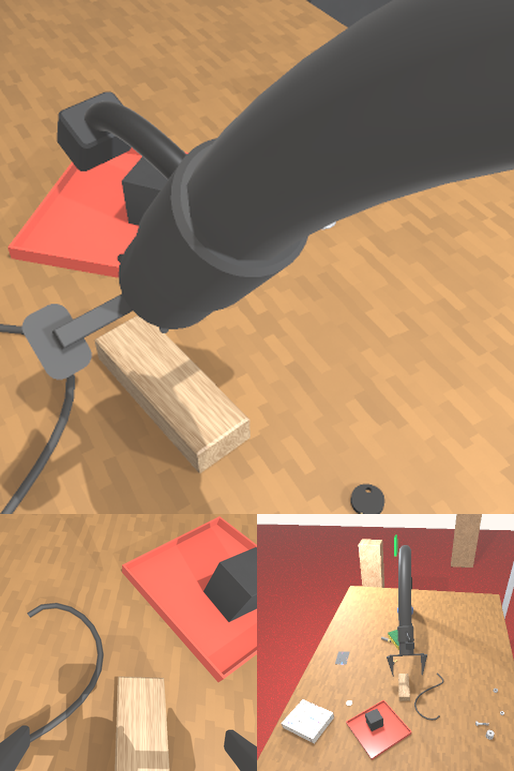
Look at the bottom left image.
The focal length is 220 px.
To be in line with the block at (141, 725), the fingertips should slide 1.5 centimetres to the right.
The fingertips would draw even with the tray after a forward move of 14.9 centimetres.
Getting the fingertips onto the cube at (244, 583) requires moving 11.9 centimetres to the right, 9.2 centimetres up and 10.8 centimetres forward.
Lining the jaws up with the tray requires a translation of 8.6 centimetres to the right and 6.4 centimetres up.
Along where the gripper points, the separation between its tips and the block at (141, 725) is 5.8 centimetres.
